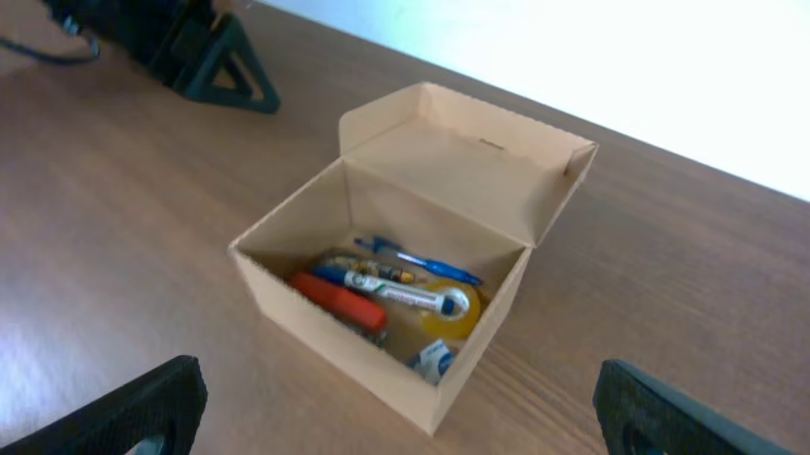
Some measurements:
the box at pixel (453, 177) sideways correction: 46 millimeters to the right
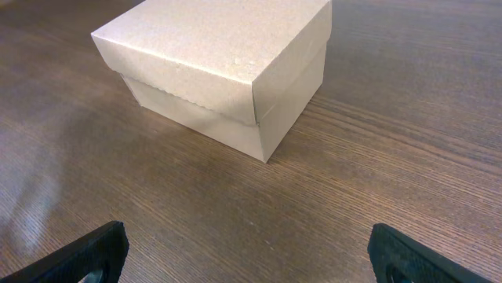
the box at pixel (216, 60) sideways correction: 25 millimeters to the left
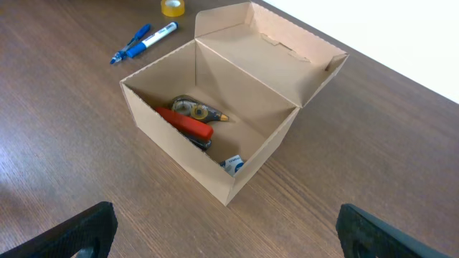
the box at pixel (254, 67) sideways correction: 37 millimeters to the right
